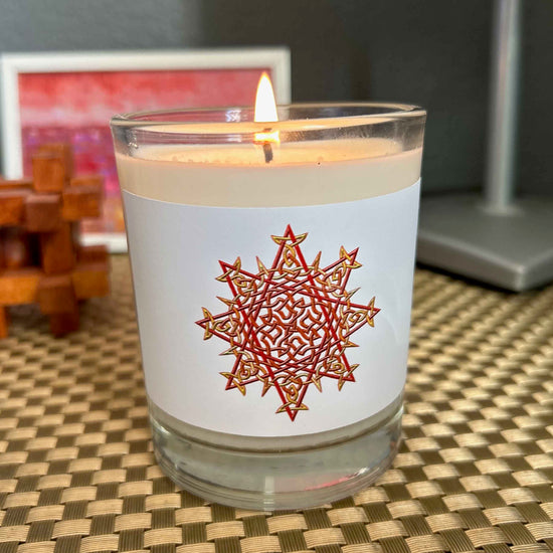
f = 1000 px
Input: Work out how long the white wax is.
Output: About 70 mm
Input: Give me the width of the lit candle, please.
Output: About 67 mm
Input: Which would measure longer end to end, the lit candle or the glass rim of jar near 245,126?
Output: The lit candle
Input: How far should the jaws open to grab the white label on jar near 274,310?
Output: About 66 mm
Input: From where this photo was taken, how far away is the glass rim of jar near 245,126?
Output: About 230 mm
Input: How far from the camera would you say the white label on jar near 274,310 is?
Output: About 237 mm
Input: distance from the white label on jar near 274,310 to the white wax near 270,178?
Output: About 32 mm
